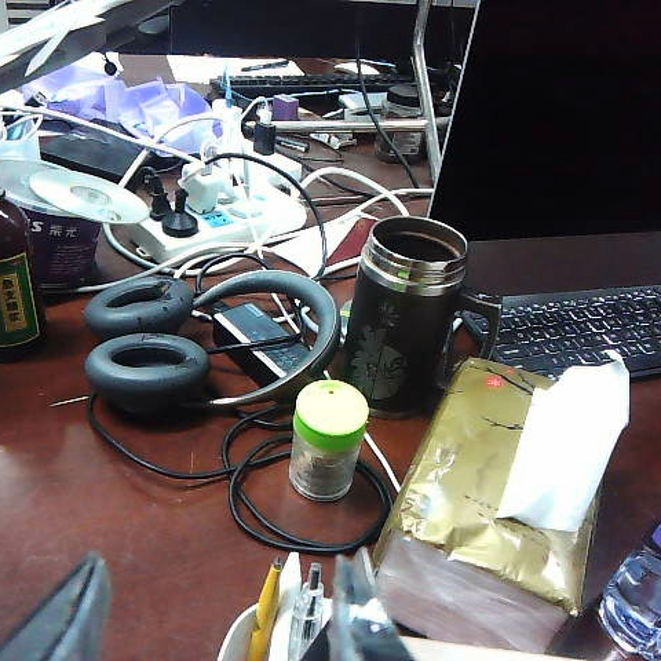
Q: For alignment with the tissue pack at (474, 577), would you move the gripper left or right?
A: Right
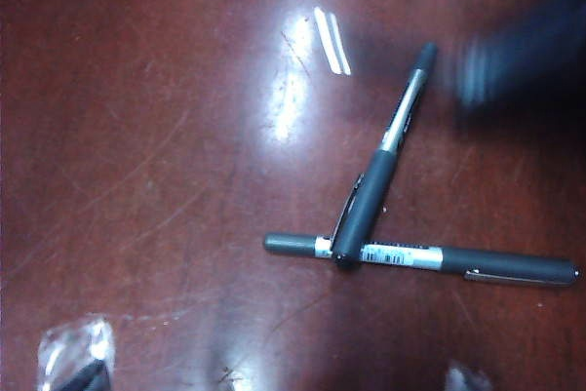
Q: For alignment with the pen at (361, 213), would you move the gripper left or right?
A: Right
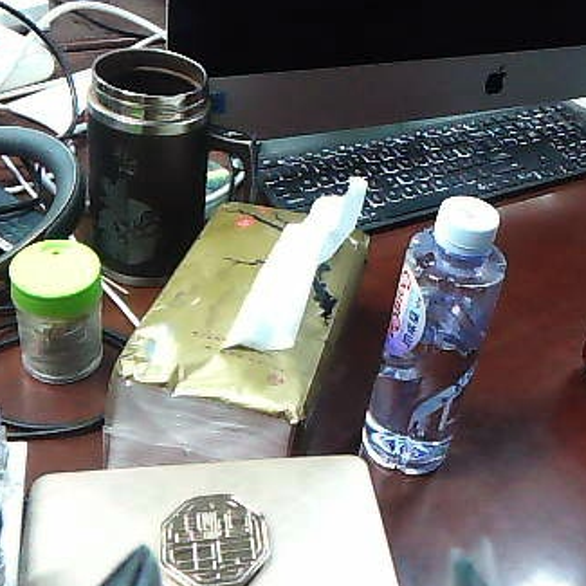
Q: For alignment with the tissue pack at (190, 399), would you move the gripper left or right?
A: Left
